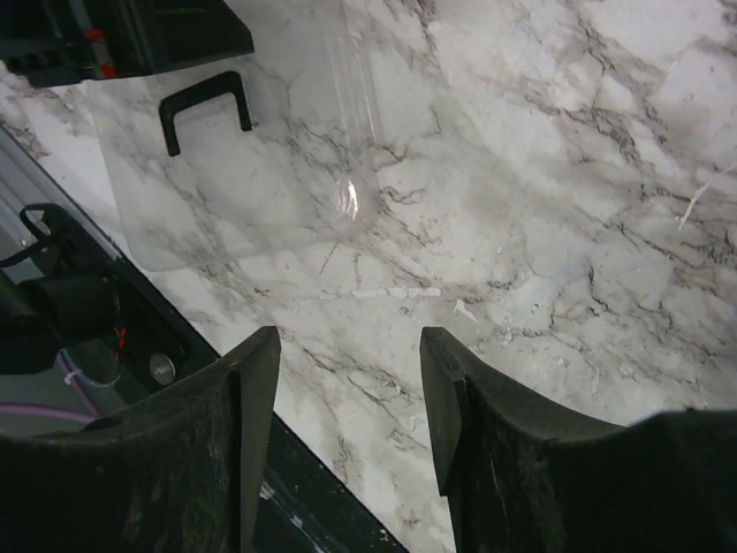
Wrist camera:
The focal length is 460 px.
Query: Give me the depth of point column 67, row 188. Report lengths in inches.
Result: I'd say 16.3 inches.
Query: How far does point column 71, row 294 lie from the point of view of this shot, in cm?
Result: Roughly 36.8 centimetres.
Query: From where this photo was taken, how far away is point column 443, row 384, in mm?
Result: Point column 443, row 384 sits about 107 millimetres away.
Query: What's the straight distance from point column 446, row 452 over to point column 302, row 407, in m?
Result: About 0.268 metres apart.
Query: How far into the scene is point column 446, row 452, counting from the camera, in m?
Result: I'd estimate 0.106 metres.
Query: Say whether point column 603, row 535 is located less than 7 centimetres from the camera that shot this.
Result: yes
